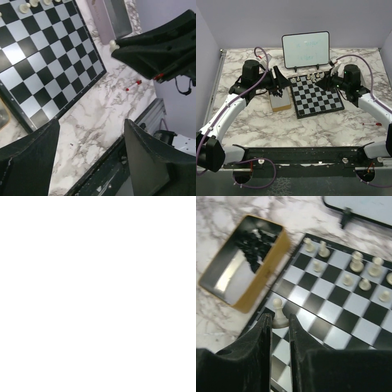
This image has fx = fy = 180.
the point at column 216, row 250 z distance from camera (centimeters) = 44.8
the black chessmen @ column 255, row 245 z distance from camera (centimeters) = 39.8
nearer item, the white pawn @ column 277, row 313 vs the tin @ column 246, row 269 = white pawn
